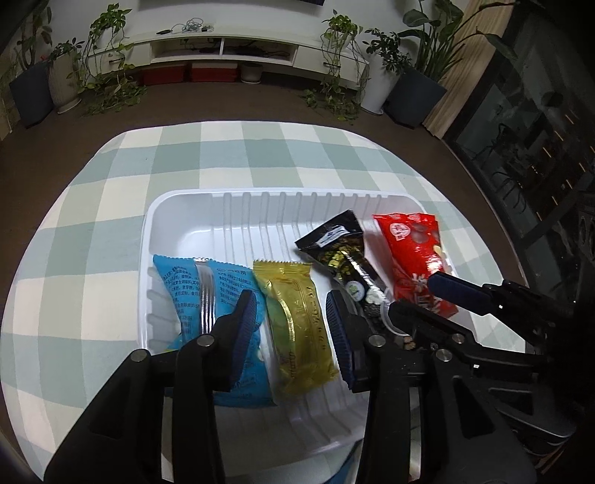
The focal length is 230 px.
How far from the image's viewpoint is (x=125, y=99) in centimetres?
100.5

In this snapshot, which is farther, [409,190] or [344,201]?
[409,190]

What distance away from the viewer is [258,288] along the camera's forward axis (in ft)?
0.49

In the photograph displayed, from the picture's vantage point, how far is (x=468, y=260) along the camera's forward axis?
251 millimetres

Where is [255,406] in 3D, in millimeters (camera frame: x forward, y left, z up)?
(111, 22, -102)

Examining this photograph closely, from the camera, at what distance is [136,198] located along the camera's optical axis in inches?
6.94

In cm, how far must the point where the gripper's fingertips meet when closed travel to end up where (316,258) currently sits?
5.4

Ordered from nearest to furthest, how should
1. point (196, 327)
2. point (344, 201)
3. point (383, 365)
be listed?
1. point (383, 365)
2. point (196, 327)
3. point (344, 201)

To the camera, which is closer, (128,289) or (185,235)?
(128,289)

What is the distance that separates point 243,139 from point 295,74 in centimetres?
177.9

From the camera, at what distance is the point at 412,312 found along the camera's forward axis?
112 millimetres

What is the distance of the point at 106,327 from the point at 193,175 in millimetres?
161

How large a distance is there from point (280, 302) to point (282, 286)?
0.035 feet

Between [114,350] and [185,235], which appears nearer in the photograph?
[114,350]

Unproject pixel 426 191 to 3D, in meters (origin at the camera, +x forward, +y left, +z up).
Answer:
(0.309, -0.211, 0.074)

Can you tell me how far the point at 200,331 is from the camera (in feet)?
0.33

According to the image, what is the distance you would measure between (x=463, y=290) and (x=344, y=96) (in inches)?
71.71

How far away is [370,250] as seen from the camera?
21.3cm

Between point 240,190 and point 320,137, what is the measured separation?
0.18m

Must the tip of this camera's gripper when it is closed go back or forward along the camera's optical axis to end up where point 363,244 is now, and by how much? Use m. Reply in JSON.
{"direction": "forward", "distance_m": 0.045}

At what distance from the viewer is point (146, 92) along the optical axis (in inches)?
43.98

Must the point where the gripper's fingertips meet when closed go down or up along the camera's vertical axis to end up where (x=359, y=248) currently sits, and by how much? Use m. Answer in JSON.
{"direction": "up", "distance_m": 0.027}

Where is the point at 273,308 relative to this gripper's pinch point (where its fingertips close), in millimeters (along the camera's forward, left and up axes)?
(11, 11, -10)

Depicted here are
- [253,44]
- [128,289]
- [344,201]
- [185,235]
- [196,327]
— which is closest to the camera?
[196,327]

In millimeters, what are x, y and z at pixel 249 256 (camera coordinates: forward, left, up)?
(178, 33, -14)

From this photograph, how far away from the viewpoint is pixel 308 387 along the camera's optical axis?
0.407ft

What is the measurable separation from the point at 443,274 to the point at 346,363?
0.365 feet
